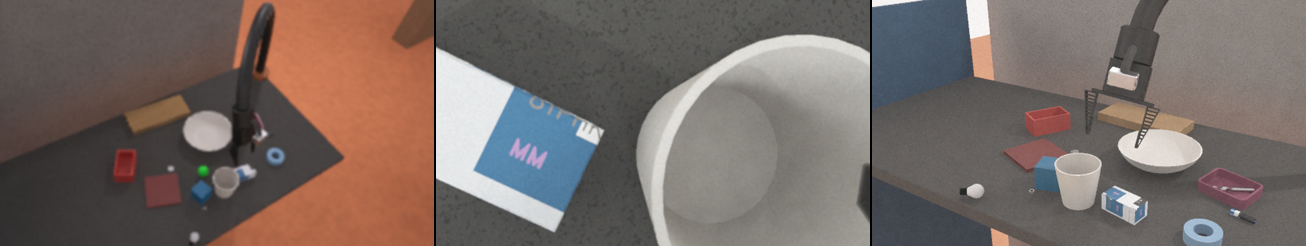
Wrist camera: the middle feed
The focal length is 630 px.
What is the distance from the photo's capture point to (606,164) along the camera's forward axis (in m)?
0.24

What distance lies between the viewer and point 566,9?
23.6 cm

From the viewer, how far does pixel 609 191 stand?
9.68 inches

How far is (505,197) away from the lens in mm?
205

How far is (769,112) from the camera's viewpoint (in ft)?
0.82

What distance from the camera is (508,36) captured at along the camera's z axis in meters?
0.23
